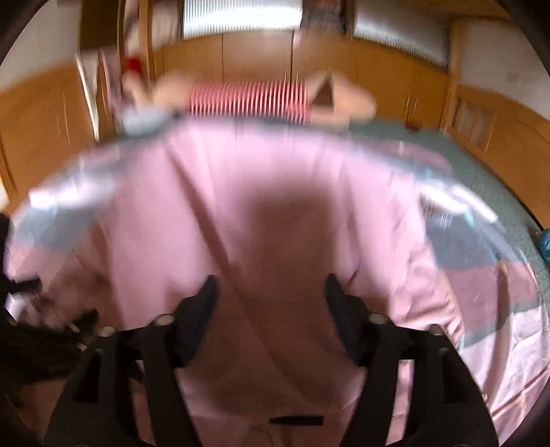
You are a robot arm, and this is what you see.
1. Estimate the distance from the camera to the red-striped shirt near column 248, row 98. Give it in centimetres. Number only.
77.9
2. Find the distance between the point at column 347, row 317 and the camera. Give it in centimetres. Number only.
7.6
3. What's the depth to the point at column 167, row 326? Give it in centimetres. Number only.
6.6
